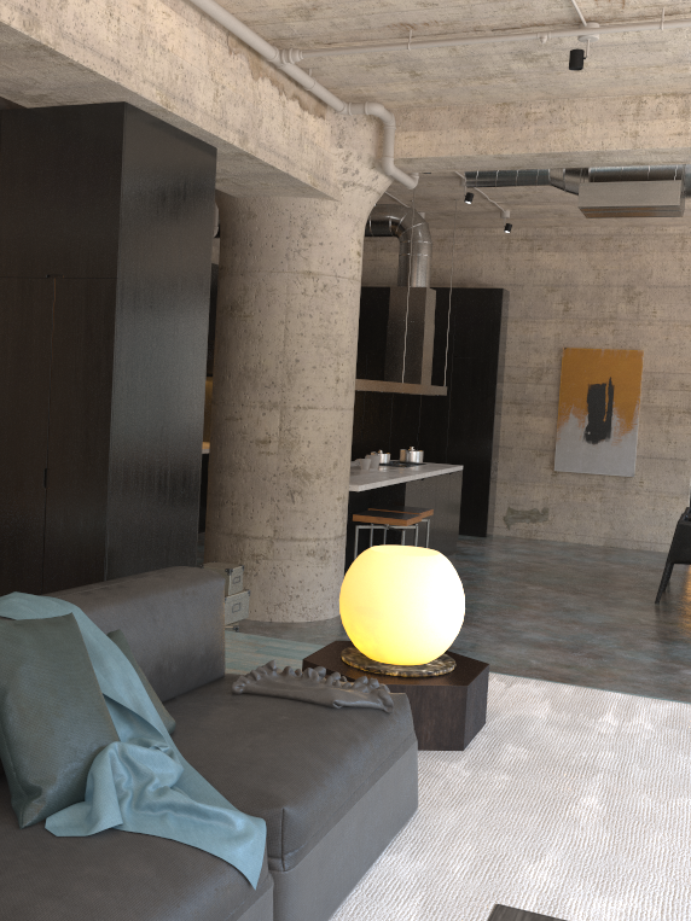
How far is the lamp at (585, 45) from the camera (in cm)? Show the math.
Edge pixels: (594, 22), (572, 70)
Real size: about 27.5 cm
Apparent size = sqrt((594 - 572)^2 + (70 - 22)^2) = 53 px
Focal length: about 1070 px
Depth = focal length * real size / apparent size = 1070 * 27.5 / 53 = 555.2 cm
